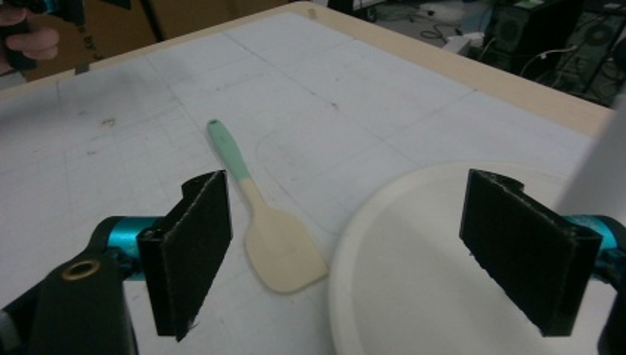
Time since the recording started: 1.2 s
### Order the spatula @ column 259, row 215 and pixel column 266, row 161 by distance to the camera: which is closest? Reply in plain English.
That would be the spatula @ column 259, row 215.

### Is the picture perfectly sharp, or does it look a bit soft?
It looks a bit soft and slightly grainy, though the main objects are still clear.

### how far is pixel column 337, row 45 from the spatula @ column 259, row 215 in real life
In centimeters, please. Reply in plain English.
Somewhere around 30.8 cm.

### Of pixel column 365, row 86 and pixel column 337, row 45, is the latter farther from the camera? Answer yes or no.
yes

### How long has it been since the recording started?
1.2 s

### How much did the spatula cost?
Can't tell from the photo.

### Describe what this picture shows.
A spatula with a green handle lies on a white tabletop beside a large round white plate, with two black gripper jaws in the foreground and electronic equipment in the background.

